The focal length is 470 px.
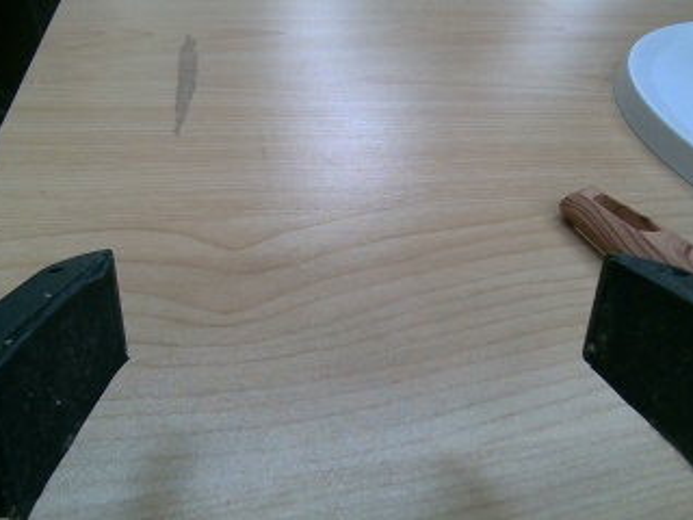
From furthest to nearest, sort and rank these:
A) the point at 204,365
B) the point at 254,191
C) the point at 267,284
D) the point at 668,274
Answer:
1. the point at 254,191
2. the point at 267,284
3. the point at 204,365
4. the point at 668,274

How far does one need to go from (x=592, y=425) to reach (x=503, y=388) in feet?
0.08

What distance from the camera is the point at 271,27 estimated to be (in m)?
0.26

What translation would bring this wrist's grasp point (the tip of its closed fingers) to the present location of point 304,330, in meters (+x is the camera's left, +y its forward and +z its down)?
(0.012, 0.024, 0.018)

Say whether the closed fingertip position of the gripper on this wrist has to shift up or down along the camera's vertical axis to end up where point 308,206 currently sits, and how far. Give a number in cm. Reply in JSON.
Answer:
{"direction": "up", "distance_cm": 2.1}

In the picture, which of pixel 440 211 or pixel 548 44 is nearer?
pixel 440 211

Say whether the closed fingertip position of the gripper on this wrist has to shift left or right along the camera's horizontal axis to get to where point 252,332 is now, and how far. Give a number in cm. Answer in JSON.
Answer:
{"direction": "left", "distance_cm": 2.7}

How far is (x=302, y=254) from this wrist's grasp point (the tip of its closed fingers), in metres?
0.05

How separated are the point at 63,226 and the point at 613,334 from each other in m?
0.16

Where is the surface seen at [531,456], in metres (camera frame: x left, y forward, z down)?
(-0.046, 0.120, 0.049)

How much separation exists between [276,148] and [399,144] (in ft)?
0.17

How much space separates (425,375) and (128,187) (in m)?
0.12

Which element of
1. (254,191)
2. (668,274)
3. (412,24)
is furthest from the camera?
(412,24)

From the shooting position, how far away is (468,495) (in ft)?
0.37

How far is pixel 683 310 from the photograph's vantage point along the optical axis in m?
0.07

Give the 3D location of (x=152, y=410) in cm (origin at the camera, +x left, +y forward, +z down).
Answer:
(4.9, 11.5, 3.8)

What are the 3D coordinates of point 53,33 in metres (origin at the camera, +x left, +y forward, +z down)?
(0.155, 0.234, -0.120)

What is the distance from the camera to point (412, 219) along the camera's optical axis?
0.563 ft

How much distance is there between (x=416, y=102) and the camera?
22.4 centimetres

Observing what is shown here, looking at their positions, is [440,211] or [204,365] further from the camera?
[440,211]

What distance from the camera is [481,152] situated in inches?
8.02

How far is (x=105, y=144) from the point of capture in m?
0.18

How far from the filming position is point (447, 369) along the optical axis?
0.13 m

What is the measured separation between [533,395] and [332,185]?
0.10 m

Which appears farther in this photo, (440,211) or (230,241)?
(440,211)

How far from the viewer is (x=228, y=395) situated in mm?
120

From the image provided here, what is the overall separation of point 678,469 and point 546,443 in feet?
0.10
